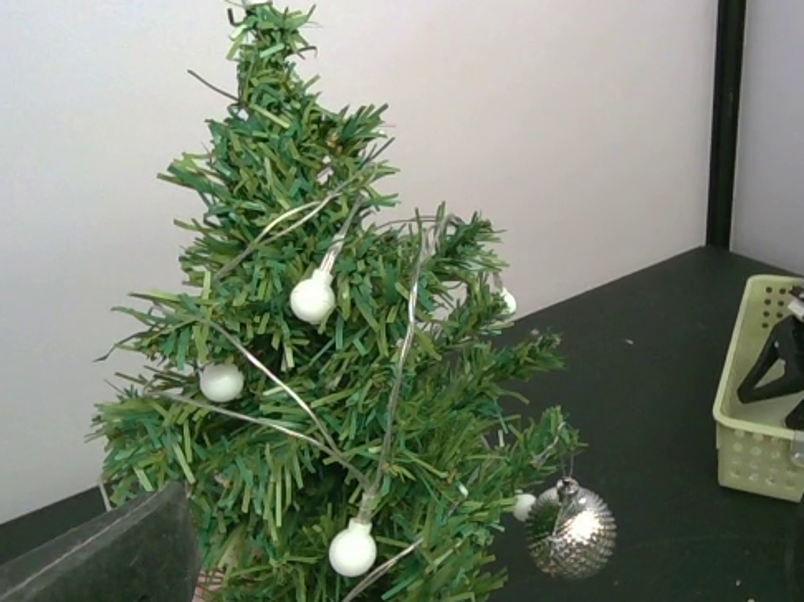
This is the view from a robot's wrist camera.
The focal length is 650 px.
The white bead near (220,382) is placed, relative to the silver glitter ball, to the left in this shot.
Considering only the image's vertical axis, the way the silver glitter ball lies from the white bead is down.
